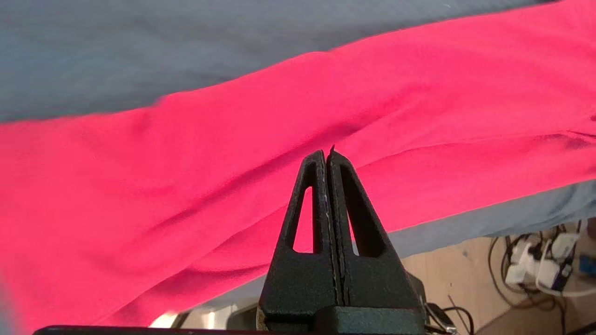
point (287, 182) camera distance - 181 millimetres
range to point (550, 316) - 1048 millimetres
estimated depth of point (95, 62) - 162 millimetres
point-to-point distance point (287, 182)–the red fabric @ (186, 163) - 58 millimetres
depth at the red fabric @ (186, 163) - 162 millimetres
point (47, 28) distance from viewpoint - 154 millimetres
